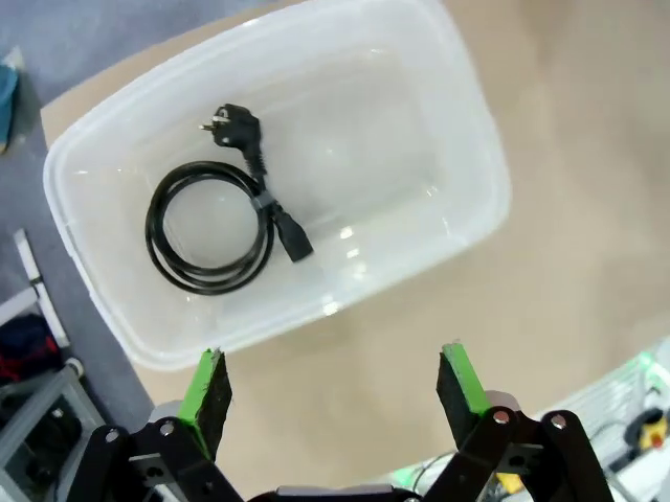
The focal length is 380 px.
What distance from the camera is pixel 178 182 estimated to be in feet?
1.038

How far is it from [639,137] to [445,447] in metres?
0.524

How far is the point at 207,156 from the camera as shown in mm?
335

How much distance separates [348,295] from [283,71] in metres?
0.204

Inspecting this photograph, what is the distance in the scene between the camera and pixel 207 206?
349 mm

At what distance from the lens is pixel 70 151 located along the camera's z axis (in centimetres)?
23.4

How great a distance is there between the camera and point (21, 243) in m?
1.155

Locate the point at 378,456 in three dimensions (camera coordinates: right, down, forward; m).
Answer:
(0.061, 0.272, 0.469)

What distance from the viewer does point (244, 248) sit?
366mm

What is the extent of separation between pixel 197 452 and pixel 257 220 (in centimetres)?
29.1

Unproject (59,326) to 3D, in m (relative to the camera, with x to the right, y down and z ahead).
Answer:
(-1.117, 0.279, 1.242)

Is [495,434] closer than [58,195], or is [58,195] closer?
[495,434]

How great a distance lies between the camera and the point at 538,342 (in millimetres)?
449

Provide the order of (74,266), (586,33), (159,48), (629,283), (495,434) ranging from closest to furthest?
(495,434) → (159,48) → (586,33) → (629,283) → (74,266)

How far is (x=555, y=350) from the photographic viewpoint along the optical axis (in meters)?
0.457

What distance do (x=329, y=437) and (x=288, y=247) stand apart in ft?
0.873

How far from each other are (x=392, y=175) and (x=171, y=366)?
10.52 inches

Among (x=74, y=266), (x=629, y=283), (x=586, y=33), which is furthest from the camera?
(x=74, y=266)

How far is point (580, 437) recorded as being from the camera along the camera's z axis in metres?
0.078

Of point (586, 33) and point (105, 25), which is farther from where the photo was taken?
point (105, 25)

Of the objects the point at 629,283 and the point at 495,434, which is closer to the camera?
the point at 495,434

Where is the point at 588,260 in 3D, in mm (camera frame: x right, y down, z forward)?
(340, 3, 426)

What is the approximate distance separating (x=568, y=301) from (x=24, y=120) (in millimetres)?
1771
